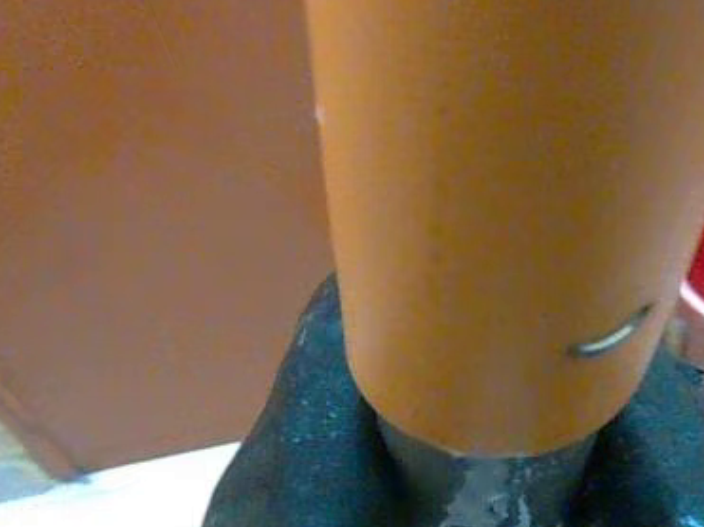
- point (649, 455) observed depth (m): 0.06
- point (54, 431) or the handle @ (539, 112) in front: handle @ (539, 112)
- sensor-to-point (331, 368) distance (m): 0.07
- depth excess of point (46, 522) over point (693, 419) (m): 0.94
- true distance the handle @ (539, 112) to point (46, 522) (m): 1.09
